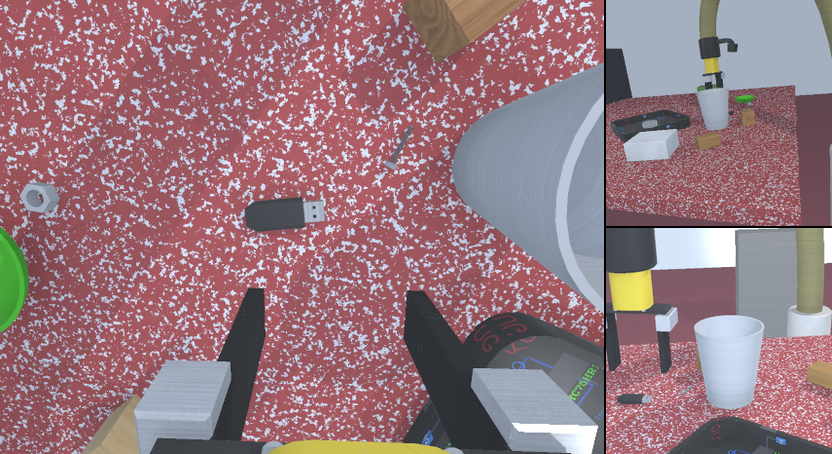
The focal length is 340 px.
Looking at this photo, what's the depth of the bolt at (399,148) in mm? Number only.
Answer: 191
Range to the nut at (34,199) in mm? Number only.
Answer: 204
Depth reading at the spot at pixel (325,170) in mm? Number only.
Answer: 200
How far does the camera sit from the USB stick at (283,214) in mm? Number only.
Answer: 198
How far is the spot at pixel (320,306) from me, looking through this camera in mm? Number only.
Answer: 221
